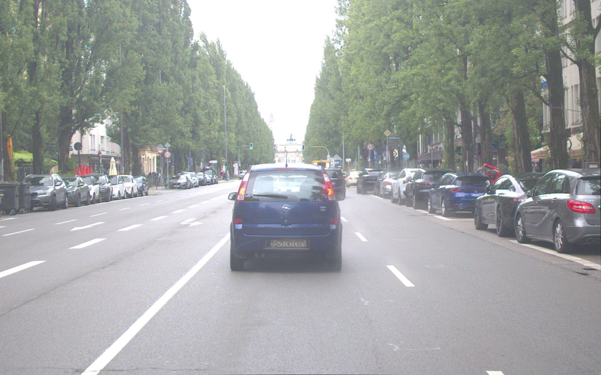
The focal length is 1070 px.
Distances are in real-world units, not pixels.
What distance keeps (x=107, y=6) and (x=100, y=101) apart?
6.69m

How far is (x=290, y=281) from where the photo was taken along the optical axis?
590 inches

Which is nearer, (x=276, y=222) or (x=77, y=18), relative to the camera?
(x=276, y=222)

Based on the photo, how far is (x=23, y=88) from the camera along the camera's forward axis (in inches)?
2166

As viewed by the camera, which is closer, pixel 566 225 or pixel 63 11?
pixel 566 225

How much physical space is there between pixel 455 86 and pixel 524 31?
18151mm

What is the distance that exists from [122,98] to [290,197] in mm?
66030

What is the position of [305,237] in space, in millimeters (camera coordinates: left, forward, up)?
(-93, 15023, -754)

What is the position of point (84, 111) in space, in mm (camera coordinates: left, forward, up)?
(15445, 77537, 5196)

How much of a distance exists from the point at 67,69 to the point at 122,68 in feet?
47.9

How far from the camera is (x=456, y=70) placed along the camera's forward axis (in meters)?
55.7

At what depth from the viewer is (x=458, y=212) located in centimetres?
3459

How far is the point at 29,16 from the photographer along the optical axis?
61.6 metres

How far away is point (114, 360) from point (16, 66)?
4840cm

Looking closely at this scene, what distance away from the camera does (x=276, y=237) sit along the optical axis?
14998mm

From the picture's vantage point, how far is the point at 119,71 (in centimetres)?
7603

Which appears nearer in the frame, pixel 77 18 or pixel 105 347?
pixel 105 347

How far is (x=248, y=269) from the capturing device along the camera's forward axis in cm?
1534

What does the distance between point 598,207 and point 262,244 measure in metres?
6.81

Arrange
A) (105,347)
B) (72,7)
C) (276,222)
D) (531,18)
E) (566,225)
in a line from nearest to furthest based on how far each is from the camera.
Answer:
(105,347) < (276,222) < (566,225) < (531,18) < (72,7)

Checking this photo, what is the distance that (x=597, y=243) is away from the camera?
18958 millimetres

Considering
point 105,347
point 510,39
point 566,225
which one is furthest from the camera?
point 510,39

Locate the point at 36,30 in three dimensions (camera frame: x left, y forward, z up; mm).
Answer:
(15205, 62317, 8854)
